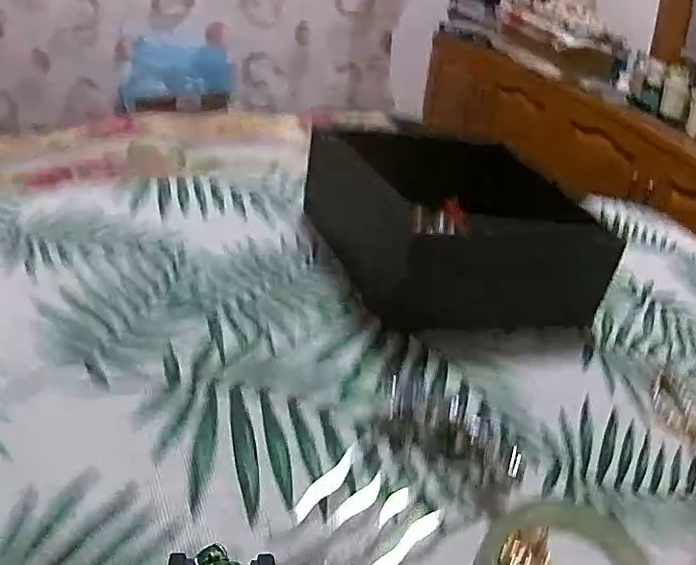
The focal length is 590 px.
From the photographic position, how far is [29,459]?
16.8cm

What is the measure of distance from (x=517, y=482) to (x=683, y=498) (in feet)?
0.289

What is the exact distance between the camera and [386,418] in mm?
219

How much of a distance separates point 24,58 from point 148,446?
201.0 centimetres

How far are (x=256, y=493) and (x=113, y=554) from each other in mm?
50

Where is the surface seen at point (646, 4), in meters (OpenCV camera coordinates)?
(1.086, -1.035, 1.749)

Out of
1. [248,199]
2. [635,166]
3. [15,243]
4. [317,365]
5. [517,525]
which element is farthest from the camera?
[635,166]

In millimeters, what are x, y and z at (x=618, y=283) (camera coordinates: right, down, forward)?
(183, -9, 372)

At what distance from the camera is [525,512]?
0.193m

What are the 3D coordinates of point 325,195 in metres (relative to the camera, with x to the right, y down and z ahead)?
(-0.011, -0.047, 0.321)

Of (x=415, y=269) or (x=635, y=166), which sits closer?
(x=415, y=269)

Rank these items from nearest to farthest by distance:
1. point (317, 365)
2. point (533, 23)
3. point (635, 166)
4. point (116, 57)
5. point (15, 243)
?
point (317, 365) → point (15, 243) → point (635, 166) → point (533, 23) → point (116, 57)

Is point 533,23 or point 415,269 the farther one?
point 533,23

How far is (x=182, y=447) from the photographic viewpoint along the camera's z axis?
0.186 meters

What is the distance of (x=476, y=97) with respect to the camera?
6.821 feet

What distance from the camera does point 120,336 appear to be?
0.230 m

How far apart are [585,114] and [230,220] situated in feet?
5.133

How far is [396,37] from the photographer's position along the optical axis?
2.199m

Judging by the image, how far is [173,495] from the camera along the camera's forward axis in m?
0.169

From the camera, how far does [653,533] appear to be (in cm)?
19.6

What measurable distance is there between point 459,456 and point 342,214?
0.143 m

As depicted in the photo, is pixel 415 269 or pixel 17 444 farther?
pixel 415 269

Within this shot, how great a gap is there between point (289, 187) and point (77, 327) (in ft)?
0.621
